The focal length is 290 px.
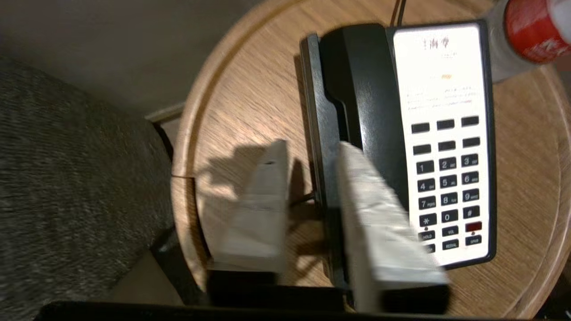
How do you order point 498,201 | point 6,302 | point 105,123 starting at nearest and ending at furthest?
point 6,302, point 498,201, point 105,123

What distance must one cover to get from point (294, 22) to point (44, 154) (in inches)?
11.51

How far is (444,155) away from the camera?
238 mm

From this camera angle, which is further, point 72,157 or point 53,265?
point 72,157

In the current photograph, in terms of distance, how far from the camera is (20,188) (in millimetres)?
253

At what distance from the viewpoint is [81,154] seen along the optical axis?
14.40 inches

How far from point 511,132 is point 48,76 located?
1.816ft

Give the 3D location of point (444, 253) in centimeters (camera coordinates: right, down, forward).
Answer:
(13.3, 7.6, 24.8)

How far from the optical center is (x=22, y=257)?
0.740 ft

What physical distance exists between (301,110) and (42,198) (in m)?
0.260

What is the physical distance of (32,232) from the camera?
24.6 centimetres

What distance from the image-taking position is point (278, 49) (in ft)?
0.900

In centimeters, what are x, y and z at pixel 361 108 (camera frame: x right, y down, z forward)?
(5.0, -4.0, 20.2)

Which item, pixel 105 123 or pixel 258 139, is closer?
pixel 258 139

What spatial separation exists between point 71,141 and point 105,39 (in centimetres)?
13.5

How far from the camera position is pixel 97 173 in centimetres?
38.3

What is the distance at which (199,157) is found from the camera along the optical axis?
0.271 m

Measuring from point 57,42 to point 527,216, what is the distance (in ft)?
1.818

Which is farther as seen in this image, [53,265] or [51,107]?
[51,107]

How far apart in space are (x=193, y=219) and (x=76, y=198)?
0.526 feet

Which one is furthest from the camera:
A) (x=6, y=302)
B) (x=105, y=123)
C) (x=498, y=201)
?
(x=105, y=123)

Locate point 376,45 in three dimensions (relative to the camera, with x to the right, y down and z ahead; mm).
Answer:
(63, -86, 207)

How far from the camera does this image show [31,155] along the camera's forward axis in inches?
11.12
